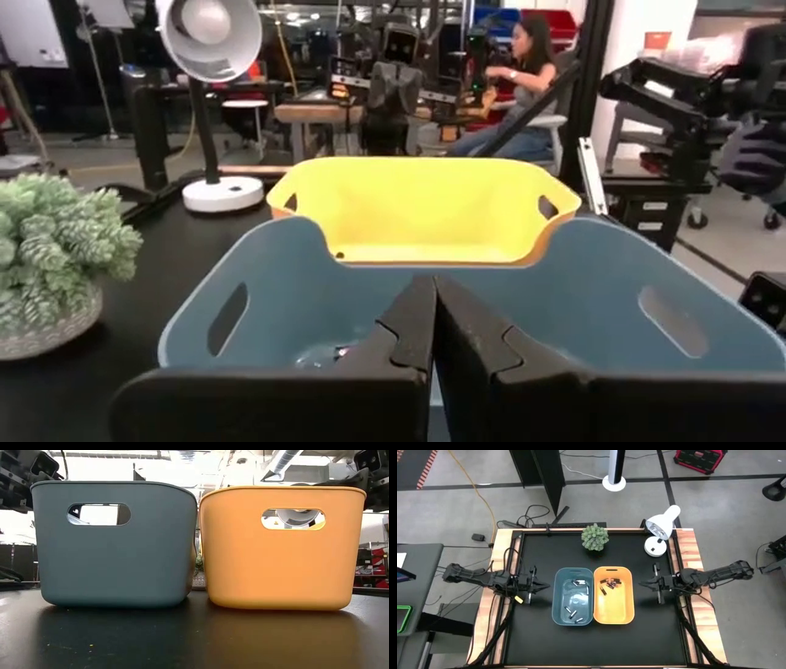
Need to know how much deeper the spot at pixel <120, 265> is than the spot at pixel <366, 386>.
13.4 inches.
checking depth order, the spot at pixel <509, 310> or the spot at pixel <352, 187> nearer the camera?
The spot at pixel <509, 310>.
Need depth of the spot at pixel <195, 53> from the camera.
23.9 inches.
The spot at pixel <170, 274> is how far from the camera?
19.1 inches.
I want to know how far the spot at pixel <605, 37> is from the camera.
25.9 inches.
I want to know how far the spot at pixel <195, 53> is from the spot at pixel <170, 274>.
13.8 inches.
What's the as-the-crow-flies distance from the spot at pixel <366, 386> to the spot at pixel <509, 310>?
11.3 inches.
